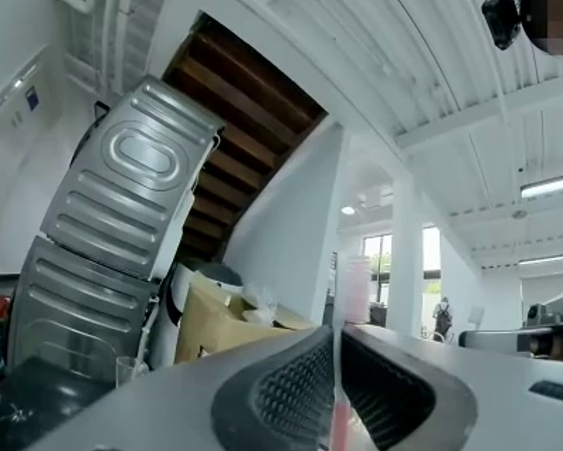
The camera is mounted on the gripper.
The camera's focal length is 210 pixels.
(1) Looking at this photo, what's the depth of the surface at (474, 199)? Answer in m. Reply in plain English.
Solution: In camera coordinates, the surface at (474, 199) has a depth of 2.15 m.
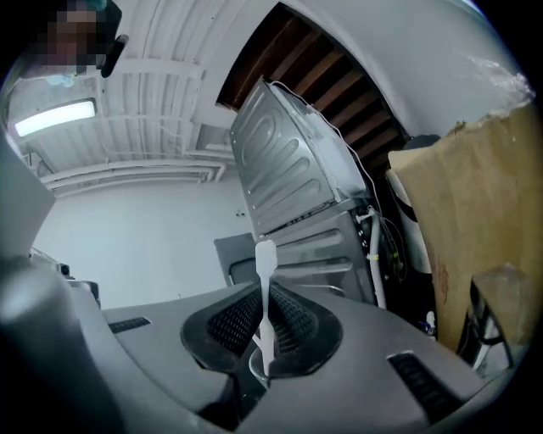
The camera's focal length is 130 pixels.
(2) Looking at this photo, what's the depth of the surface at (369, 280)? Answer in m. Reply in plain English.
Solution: In camera coordinates, the surface at (369, 280) has a depth of 0.30 m.
